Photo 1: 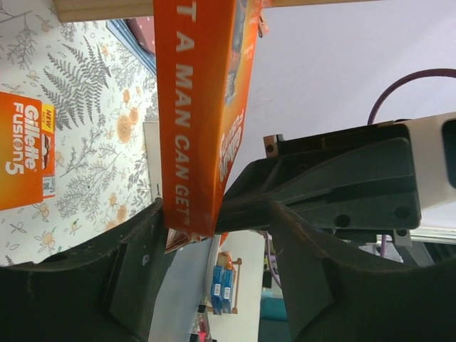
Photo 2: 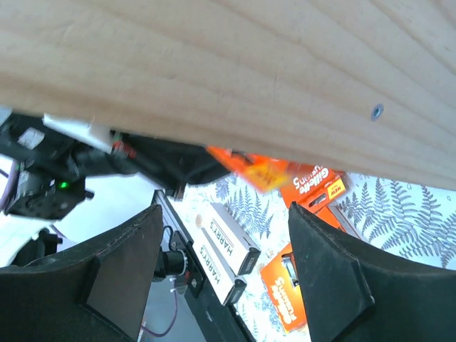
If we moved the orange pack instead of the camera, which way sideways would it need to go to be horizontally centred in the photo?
Left
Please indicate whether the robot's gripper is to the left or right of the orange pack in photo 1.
Right
